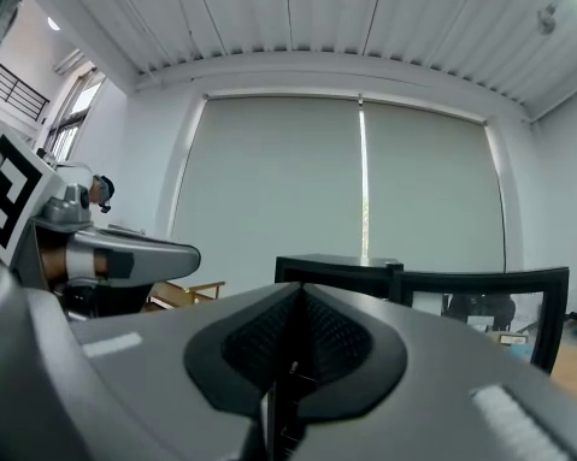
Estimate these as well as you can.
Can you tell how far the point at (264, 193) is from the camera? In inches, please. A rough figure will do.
61 inches

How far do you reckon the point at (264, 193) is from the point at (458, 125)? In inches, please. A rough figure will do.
91 inches

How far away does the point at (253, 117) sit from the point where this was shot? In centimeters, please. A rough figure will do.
159 centimeters

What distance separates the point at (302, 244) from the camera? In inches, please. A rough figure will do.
59 inches

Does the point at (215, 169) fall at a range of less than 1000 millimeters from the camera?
no

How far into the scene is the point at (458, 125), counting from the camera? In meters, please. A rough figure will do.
1.34 meters

